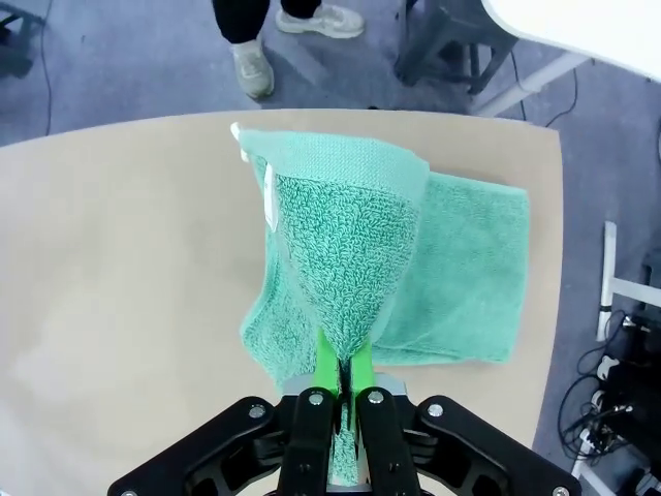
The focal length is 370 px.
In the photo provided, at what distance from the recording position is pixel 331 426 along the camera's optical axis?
0.309ft

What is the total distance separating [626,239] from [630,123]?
527 mm

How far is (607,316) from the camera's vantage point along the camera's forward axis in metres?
1.249

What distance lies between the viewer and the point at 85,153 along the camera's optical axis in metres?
0.346

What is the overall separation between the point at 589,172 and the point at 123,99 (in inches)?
71.97

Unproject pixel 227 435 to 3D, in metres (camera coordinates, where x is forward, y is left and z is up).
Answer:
(0.090, 0.028, -0.048)

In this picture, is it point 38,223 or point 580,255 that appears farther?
point 580,255

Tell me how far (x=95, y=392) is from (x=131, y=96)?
117.9 cm

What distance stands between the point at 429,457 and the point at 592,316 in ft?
5.259

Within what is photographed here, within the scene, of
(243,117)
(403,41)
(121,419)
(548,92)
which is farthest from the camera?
(548,92)

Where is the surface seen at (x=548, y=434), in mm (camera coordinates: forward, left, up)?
(1332, -960, -787)

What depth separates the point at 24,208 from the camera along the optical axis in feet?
1.146

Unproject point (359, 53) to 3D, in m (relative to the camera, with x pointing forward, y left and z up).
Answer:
(1.168, -0.097, 0.704)

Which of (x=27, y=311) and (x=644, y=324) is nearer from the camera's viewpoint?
(x=27, y=311)

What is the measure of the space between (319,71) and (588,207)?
115.2 cm

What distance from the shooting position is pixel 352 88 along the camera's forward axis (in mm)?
1180

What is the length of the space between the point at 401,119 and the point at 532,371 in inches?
12.32

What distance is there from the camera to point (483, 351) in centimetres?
34.0

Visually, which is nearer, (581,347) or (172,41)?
(172,41)

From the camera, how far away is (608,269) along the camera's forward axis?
123.1 cm

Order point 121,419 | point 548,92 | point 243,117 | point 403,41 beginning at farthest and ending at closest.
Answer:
point 548,92, point 403,41, point 121,419, point 243,117

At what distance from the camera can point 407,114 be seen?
350 millimetres

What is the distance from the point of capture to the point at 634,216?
4.095ft
